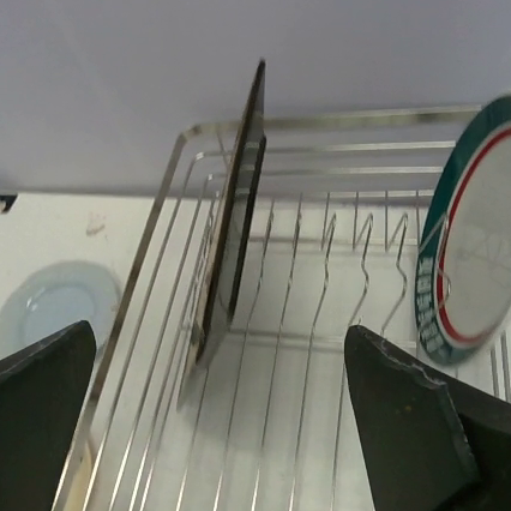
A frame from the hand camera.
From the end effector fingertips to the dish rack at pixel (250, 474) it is 29cm.
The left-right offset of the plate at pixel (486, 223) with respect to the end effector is 19cm to the right.
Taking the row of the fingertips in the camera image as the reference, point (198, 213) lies above it.
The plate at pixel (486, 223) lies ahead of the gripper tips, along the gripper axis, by 17cm.
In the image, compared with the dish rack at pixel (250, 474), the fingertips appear higher.
